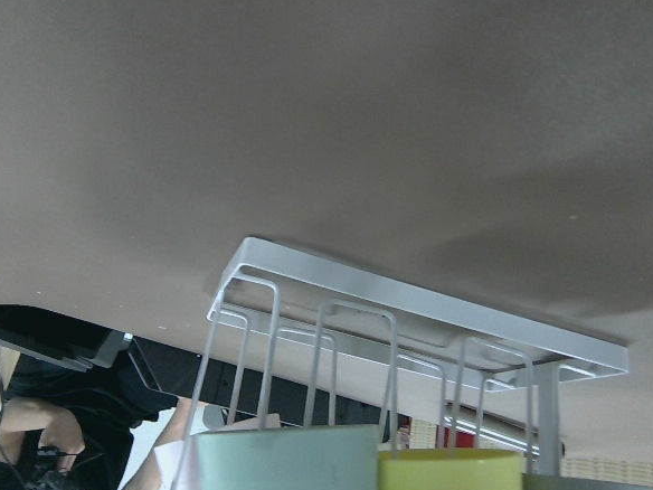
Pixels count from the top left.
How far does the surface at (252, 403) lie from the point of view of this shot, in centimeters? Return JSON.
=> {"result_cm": 60.8}
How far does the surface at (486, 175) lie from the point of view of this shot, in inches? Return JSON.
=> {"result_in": 6.5}
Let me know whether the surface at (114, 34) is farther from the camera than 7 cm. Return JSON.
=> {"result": true}
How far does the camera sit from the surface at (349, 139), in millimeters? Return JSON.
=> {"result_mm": 162}
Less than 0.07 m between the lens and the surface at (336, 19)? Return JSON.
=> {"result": false}
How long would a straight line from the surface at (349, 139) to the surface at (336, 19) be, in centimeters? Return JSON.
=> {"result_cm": 4.6}
